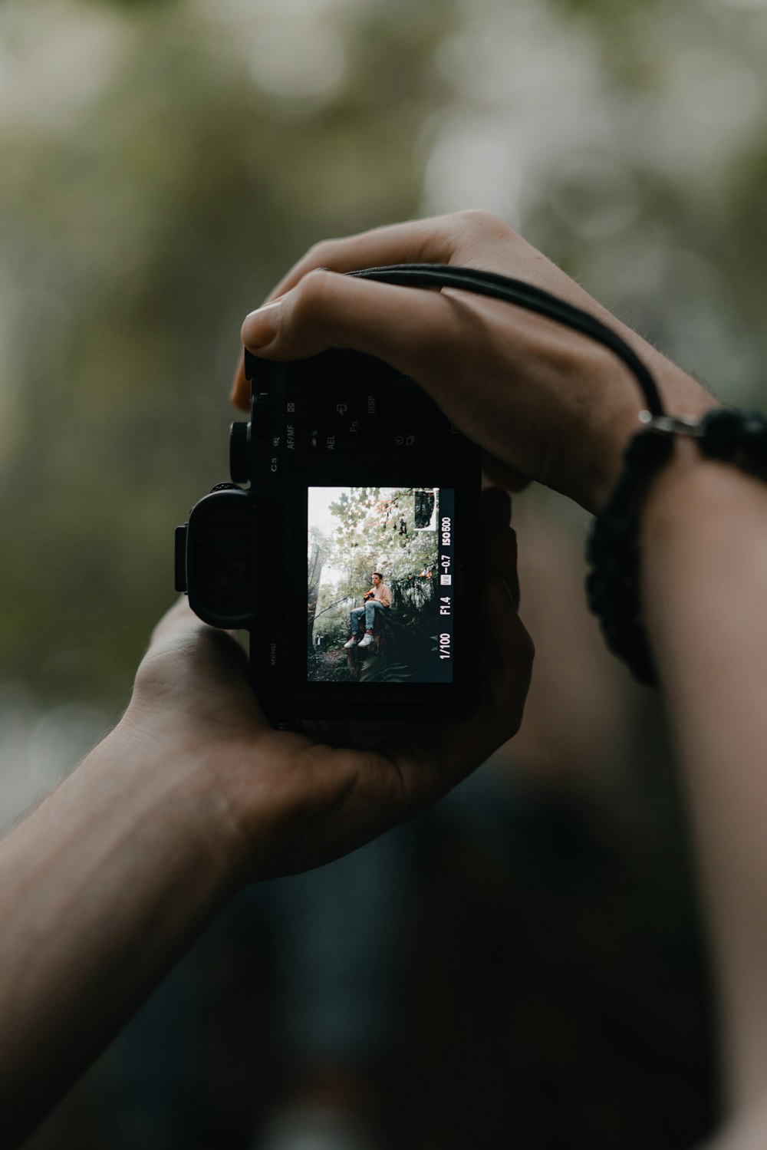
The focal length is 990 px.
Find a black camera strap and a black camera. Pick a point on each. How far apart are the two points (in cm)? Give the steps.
Black camera strap: pixel (521, 300), depth ≈ 28.1 cm
Black camera: pixel (342, 544), depth ≈ 32.3 cm
Difference in the image plane ≈ 8.6 cm
Depth difference = 32.3 - 28.1 = 4.2 cm
Total distance = sqrt(difference in the image plane^2 + depth difference^2) = sqrt(8.6^2 + 4.2^2) = 9.6 cm
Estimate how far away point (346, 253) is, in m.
0.355
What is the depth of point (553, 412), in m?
0.287
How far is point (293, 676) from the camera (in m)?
0.323
